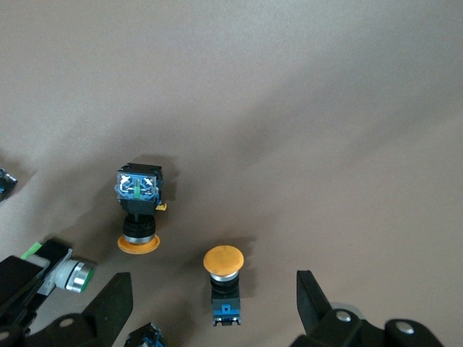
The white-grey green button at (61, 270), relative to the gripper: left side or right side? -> left
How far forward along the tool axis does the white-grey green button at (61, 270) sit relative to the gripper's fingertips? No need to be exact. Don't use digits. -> nine centimetres
